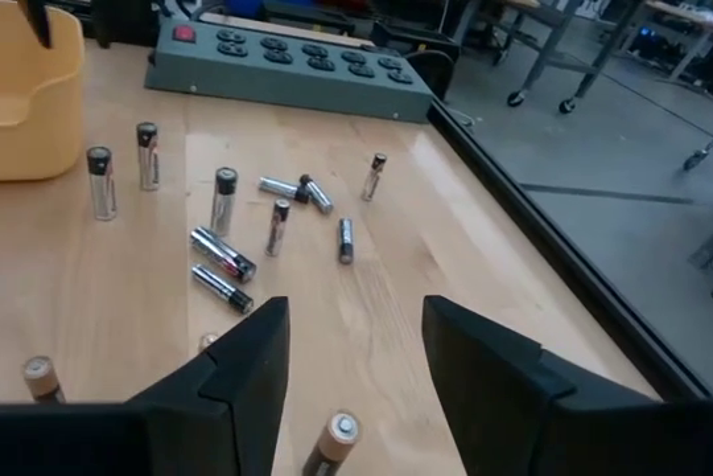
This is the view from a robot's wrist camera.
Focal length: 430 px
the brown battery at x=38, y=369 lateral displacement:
116 mm to the left
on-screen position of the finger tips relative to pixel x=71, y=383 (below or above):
above
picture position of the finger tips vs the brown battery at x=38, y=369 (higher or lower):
higher
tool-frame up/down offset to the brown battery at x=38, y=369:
48 mm down
